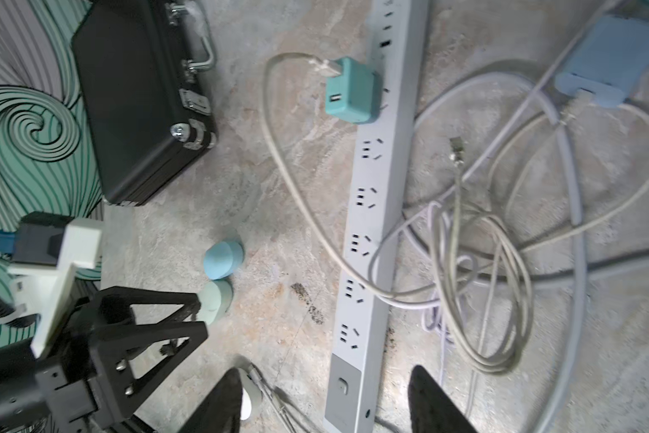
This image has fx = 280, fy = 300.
Input: What horizontal-and-vertical displacement aligns the gripper with the blue charger at (612, 59)?
(A) right: 0.20 m, down: 0.09 m
(B) left: 0.20 m, down: 0.09 m
(C) left: 0.20 m, up: 0.09 m
(D) right: 0.20 m, up: 0.09 m
Output: (D) right: 0.20 m, up: 0.09 m
Input: How big is the gap between the gripper tips and the teal charger at (352, 91)?
(A) 0.20 m
(B) 0.10 m
(C) 0.43 m
Output: (A) 0.20 m
Input: In the approach direction, what's the distance between the fingertips and the blue charger at (612, 59)?
(A) 0.64 m
(B) 0.16 m
(C) 0.32 m
Output: (B) 0.16 m
